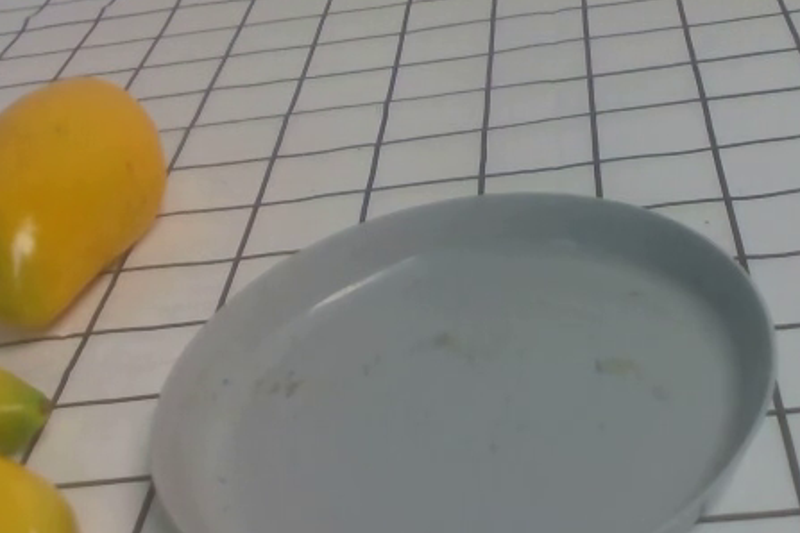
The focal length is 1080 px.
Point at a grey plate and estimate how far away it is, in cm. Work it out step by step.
Pixel: (468, 396)
Opposite edges: (157, 490), (773, 336)
Span in the image = √((773 − 157)² + (490 − 336)²) = 635 px
Real span ≈ 19.8 cm
Depth = focal length × real span / span in the image = 1080 × 19.8 / 635 = 33.7 cm
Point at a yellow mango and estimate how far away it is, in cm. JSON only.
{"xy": [67, 197], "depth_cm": 43.0}
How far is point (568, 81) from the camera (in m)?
0.56
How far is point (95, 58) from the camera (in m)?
0.66
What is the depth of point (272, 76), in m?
0.61
